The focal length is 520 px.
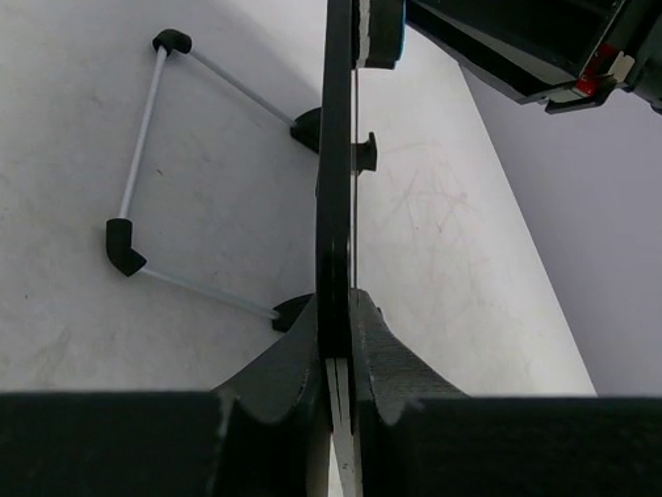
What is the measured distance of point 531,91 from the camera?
0.703 ft

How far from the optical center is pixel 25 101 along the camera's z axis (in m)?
0.226

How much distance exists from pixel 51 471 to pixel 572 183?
815 millimetres

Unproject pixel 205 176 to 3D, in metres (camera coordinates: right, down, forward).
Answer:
(-0.073, -0.042, 0.290)

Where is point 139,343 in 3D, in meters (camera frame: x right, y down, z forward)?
(-0.084, 0.041, 0.222)

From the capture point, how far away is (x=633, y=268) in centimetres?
69.5

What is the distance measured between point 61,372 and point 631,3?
24.8cm

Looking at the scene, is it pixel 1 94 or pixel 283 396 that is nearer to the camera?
pixel 283 396

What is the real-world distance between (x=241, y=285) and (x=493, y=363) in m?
0.294

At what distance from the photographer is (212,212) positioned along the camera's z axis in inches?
11.15

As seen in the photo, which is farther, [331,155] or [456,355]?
[456,355]

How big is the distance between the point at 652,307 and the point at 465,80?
0.454m

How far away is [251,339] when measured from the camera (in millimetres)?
270

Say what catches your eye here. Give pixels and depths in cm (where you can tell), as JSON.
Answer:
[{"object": "board", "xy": [338, 182], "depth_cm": 9.7}, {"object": "folding wire stand", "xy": [120, 238]}]

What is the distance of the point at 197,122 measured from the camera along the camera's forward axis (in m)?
0.302

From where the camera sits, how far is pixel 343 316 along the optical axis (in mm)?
99

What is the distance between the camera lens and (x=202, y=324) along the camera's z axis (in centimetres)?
25.0

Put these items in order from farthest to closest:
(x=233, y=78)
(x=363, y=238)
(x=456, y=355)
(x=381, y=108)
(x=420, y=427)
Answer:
(x=381, y=108) → (x=456, y=355) → (x=363, y=238) → (x=233, y=78) → (x=420, y=427)
